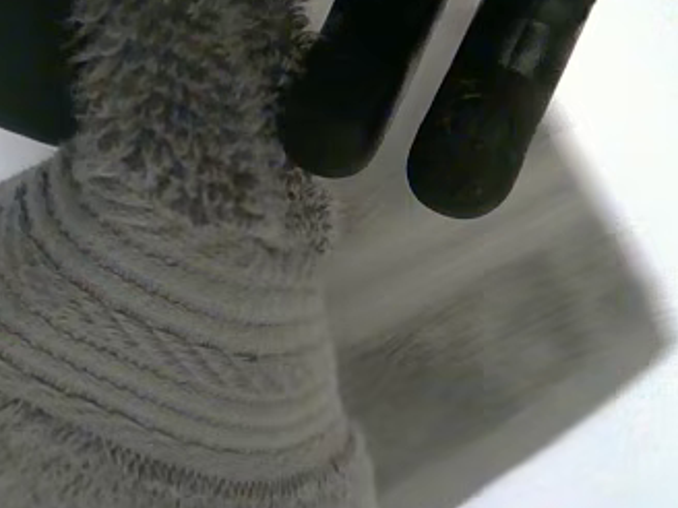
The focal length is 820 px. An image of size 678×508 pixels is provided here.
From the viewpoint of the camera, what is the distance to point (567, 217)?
444mm

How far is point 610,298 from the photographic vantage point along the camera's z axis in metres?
0.447

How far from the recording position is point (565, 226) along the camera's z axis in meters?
0.442

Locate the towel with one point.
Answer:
[116, 387]

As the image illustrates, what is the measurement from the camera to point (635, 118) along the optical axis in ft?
1.668

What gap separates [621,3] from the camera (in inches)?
21.12

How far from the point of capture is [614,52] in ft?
1.700
